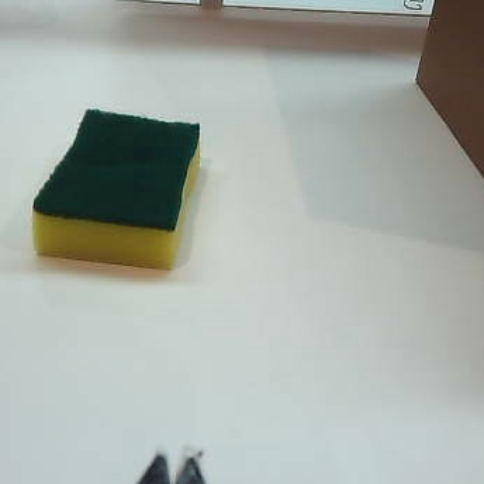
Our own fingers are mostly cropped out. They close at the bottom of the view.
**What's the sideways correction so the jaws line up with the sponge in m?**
left by 0.055 meters

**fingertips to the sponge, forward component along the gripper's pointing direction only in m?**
0.215 meters

